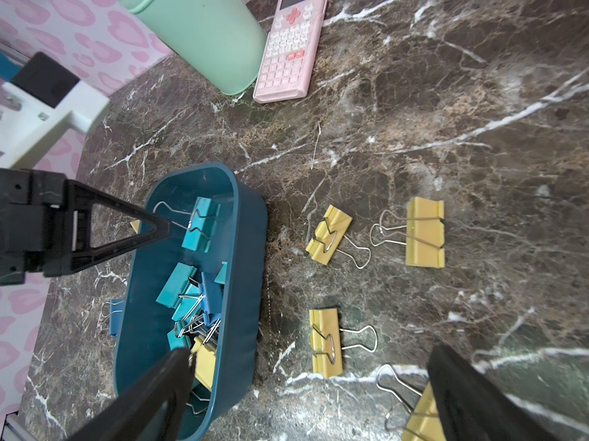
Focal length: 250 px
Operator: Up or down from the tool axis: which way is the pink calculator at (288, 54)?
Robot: Up
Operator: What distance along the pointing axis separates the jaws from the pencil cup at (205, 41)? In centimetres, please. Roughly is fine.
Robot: 30 cm
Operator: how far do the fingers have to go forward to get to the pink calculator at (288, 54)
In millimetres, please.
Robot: 302 mm
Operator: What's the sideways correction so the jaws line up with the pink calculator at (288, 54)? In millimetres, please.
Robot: Left 26 mm
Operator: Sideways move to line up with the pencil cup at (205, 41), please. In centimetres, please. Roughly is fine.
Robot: Left 13 cm
